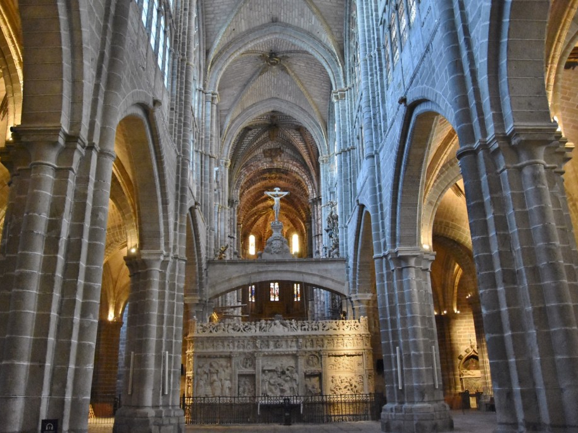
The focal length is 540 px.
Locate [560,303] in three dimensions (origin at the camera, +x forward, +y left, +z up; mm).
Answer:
(7367, -3699, -1182)

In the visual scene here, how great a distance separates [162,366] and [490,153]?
988cm

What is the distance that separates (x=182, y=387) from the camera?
22.6 m

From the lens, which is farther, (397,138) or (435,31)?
(397,138)

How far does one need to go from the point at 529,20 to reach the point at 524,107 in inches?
54.3

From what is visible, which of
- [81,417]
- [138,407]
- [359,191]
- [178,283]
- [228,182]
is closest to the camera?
[81,417]

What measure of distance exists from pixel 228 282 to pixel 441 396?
11373 mm

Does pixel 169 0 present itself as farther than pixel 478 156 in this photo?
Yes

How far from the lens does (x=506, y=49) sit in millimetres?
8418

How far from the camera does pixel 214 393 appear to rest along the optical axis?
61.4ft

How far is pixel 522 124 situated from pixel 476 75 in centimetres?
144

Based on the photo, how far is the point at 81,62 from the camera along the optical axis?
8709 mm

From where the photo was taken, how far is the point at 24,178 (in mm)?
7983

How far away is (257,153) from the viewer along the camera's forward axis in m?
40.8

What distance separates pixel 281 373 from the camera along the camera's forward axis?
19.0 metres

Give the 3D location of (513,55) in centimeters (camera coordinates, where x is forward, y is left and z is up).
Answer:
(843, -351, 252)

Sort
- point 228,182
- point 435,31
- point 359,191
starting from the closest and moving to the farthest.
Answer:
point 435,31 < point 359,191 < point 228,182

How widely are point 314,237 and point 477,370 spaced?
16.7m

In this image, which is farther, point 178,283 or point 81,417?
point 178,283

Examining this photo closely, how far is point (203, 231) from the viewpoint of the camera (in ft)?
76.1

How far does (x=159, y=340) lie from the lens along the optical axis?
14099 mm

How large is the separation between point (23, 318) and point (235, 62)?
24.7m

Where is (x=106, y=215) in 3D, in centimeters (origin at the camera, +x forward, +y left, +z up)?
(918, 313, 2)
